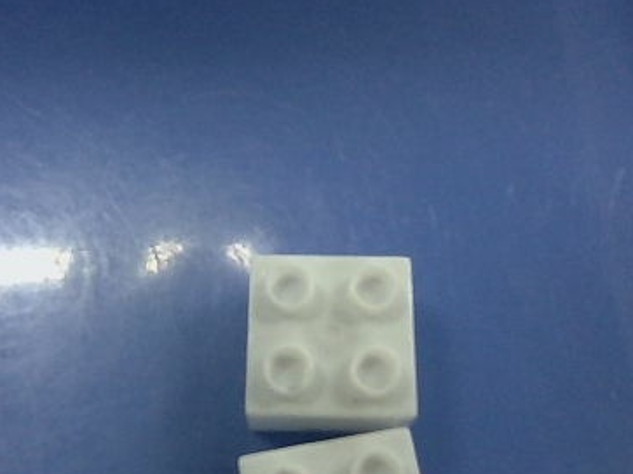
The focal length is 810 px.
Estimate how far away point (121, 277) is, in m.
0.179
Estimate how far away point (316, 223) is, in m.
0.183
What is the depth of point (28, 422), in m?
0.167
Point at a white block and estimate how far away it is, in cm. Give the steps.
Location: (333, 373)
Edge pixels: (332, 257), (332, 429)
Size in the image = 429 - 257 = 172 px
Real size ≈ 3.3 cm
Distance = focal length · real size / size in the image = 810 · 3.3 / 172 = 15.5 cm
